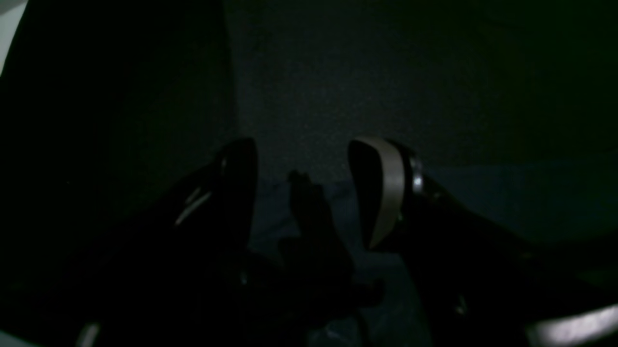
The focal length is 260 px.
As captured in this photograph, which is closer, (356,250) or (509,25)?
(356,250)

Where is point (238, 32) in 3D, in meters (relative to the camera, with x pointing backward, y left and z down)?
(-0.277, 0.080, -0.153)

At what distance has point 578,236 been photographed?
18.5cm

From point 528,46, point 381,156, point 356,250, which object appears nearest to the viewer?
point 381,156

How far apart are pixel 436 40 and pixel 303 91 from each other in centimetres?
14.8

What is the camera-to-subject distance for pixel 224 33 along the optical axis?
0.28m

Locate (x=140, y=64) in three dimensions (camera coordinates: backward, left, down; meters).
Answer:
(-0.264, 0.176, -0.114)

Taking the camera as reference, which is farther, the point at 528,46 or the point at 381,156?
the point at 528,46

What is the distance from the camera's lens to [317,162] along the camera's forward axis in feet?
0.70

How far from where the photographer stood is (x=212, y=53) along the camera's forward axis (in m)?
0.27

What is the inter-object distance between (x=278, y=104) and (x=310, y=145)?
0.05m

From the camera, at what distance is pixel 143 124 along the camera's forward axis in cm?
23.5

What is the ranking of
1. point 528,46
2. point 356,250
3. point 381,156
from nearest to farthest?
point 381,156, point 356,250, point 528,46

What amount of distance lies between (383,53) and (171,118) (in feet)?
0.69

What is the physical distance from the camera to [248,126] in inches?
9.06

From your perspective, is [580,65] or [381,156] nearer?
[381,156]

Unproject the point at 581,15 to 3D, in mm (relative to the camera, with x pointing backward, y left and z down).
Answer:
(-274, -288, -173)

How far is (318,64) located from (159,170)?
0.17m

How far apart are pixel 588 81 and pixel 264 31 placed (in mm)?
317

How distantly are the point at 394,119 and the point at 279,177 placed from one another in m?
0.11

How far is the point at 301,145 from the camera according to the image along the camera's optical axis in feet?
0.72

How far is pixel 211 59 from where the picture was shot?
263 mm

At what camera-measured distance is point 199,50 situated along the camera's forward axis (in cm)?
26.8
